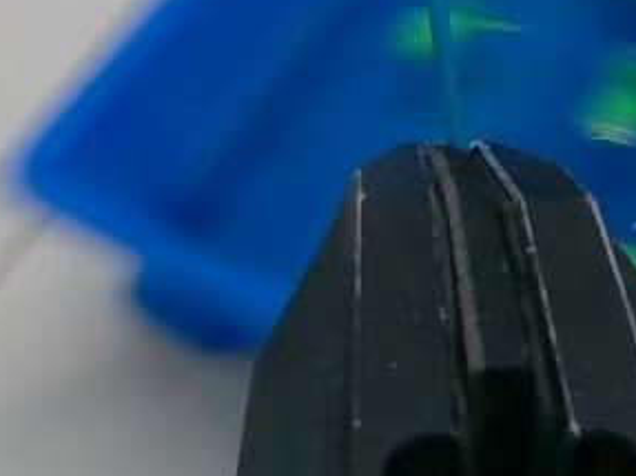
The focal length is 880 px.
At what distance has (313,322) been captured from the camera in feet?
0.211

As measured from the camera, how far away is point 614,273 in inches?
2.52

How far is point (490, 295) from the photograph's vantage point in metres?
0.063

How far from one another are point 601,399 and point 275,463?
0.022 m

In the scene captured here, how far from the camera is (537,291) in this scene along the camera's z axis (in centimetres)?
6.2

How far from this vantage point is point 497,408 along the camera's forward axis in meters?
0.059

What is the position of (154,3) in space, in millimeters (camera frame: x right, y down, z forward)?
(-49, -71, 268)

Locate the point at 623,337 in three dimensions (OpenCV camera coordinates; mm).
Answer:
(22, 7, 60)

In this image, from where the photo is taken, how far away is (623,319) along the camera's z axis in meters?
0.061

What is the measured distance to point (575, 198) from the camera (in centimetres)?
7.0

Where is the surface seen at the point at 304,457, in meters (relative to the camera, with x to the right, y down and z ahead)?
(-0.001, 0.014, 0.057)

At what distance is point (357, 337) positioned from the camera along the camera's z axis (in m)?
0.061

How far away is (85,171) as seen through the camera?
26.6 cm
